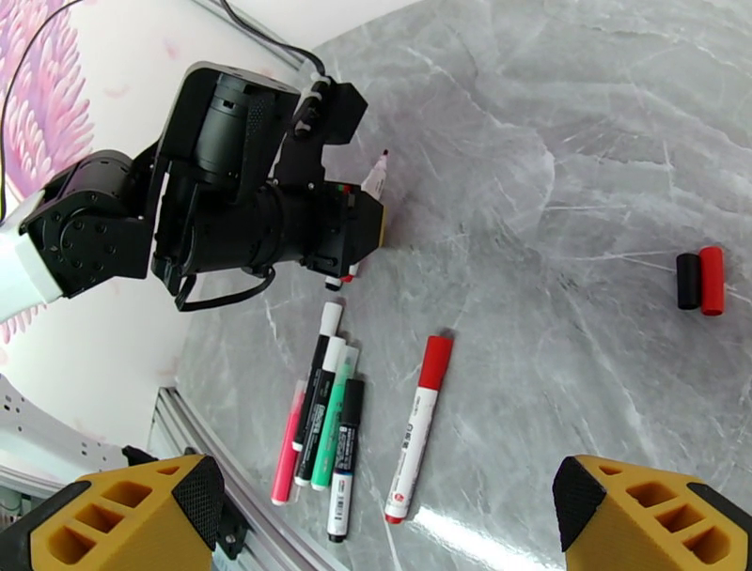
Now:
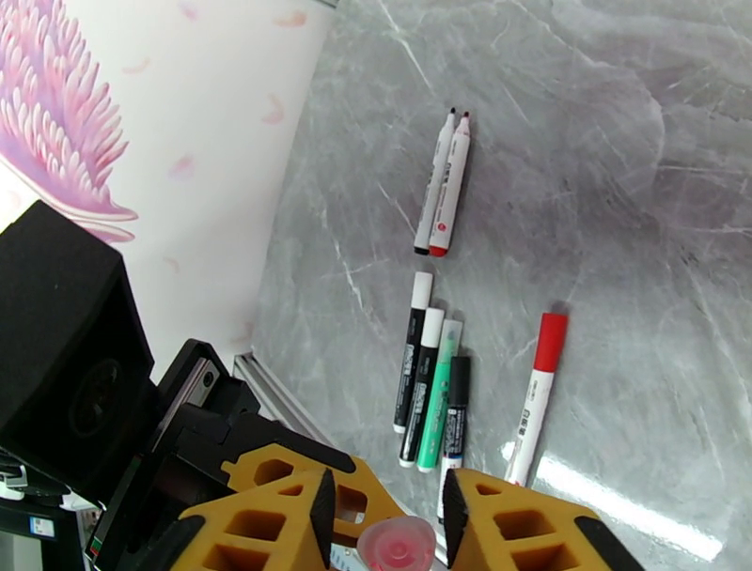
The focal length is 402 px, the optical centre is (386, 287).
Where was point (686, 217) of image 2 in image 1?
[567, 249]
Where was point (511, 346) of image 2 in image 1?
[401, 370]
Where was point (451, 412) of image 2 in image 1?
[342, 430]
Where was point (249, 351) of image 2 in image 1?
[173, 385]
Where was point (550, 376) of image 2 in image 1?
[433, 393]
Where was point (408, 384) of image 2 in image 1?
[307, 403]
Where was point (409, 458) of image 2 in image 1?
[305, 477]
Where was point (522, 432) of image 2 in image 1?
[405, 445]
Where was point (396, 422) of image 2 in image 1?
[294, 440]
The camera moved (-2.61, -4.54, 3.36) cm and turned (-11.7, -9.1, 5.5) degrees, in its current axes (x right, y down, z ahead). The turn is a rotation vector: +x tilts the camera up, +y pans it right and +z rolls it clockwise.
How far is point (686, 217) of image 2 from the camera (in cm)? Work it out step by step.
Match in image 1: (567, 249)
Lens distortion: too large to triangulate
Estimated depth ≈ 18.3 cm
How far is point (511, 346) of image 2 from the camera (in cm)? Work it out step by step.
Match in image 1: (401, 370)
Lens distortion: small
With the camera's turn undone = (401, 370) rotated by (11.7, 9.1, -5.5) degrees = (469, 283)
Shift in y = 283 - 346 = -63 px
Pixels from centre = 283 - 287 = -4 px
Depth = (focal length × move down - pixels from centre × move ahead) / shift = (402 × (-4.54) - (-4) × 3.36) / (-63) = (-1825.08 - (-13.44)) / (-63) = -1811.64 / (-63) = 28.8 cm
